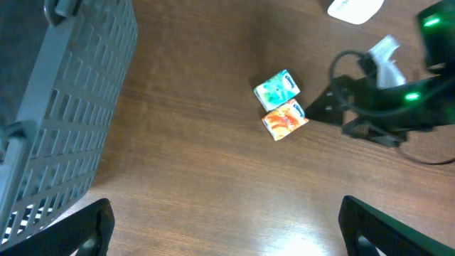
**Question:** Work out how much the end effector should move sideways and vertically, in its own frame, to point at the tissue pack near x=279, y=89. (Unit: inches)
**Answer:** right by 3.9 / down by 2.3

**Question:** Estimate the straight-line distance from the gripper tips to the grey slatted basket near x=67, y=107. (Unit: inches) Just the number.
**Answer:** 9.0

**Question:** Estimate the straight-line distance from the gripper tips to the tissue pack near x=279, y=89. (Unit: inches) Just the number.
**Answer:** 15.2

